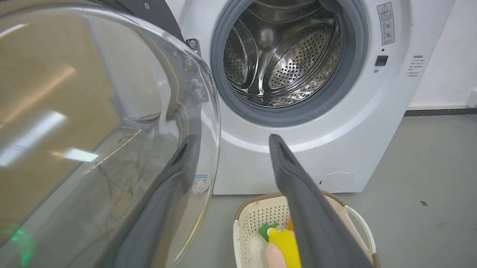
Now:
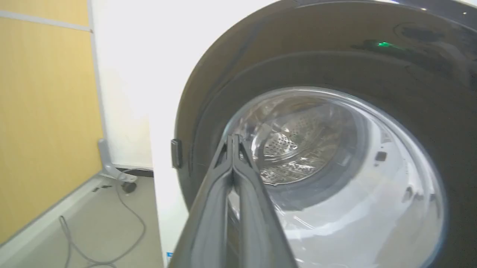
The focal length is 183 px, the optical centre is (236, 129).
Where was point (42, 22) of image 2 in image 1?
out of view
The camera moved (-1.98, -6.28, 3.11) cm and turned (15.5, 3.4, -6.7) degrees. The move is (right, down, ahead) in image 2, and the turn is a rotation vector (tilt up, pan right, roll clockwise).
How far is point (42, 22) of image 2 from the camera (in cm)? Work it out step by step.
Same point in image 1: out of view, so can't triangulate
Estimated depth ≈ 58.9 cm
